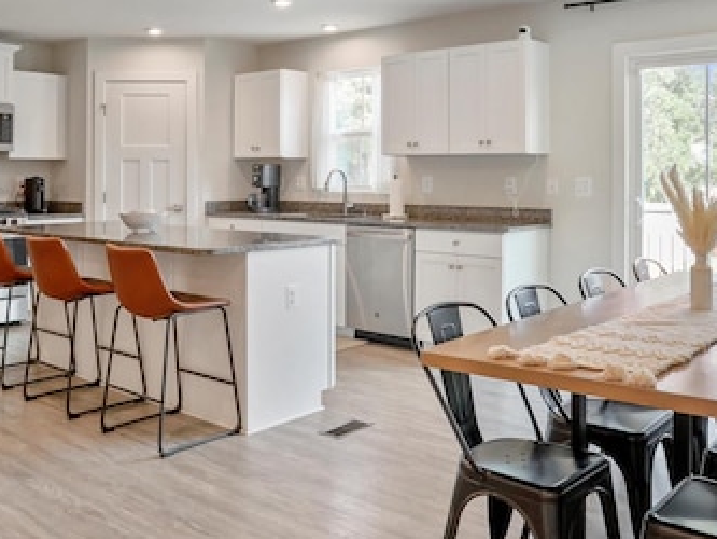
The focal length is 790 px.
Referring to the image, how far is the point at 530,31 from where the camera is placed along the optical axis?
18.0ft

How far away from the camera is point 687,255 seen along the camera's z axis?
5124 millimetres

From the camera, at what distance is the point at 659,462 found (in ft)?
12.0

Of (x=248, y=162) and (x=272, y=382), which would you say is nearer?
(x=272, y=382)

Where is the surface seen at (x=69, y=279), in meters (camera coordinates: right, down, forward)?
(-1.48, 0.04, 4.01)

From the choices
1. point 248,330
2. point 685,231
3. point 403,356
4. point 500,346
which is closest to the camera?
point 500,346

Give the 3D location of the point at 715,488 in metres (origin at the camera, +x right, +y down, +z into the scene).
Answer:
(0.94, 0.57, 2.16)

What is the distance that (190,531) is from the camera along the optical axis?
2.85 m

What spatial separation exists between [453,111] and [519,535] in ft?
11.4

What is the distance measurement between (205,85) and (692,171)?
4.03m

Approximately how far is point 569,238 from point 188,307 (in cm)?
296

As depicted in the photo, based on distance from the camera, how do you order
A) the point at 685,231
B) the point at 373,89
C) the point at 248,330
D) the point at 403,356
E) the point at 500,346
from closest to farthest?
the point at 500,346 < the point at 685,231 < the point at 248,330 < the point at 403,356 < the point at 373,89

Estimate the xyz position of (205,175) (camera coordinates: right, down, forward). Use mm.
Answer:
(-1366, -841, 6918)

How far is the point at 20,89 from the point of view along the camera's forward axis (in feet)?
22.0

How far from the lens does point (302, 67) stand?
694 cm

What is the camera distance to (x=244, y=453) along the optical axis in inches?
142

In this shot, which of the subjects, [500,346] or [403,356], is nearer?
[500,346]

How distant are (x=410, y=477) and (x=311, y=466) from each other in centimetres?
43

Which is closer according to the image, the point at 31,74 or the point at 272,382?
the point at 272,382

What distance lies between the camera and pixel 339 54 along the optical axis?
21.9ft

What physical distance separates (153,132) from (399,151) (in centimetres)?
235

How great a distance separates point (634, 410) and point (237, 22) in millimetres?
4536

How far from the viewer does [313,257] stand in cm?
413
